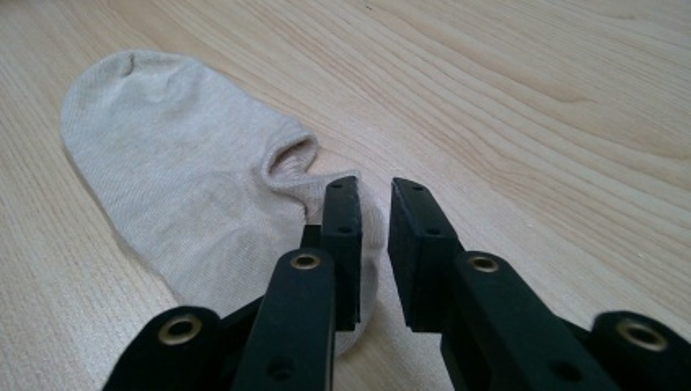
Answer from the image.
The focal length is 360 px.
ok so the wooden table @ 528,105 and the beige sock @ 196,178, which one is further away from the camera in this shot Answer: The wooden table.
Distance of the beige sock @ 196,178 relative to the wooden table @ 528,105? Answer: 16.0 cm.
How much larger is the depth of the surface at 113,48 than that of the surface at 434,214? Answer: 11.6 cm.
If you measured from the camera, would the surface at 43,235 or the surface at 497,74 be closer? Answer: The surface at 43,235.
Which is nearer in depth, the surface at 238,233 or the surface at 339,111? Answer: The surface at 238,233.
Compute the depth of the surface at 589,294 in camera coordinates. Answer: 12.3 cm.
What's the as-the-crow-flies distance from the surface at 497,74 to the surface at 43,235? Answer: 22.0 cm.
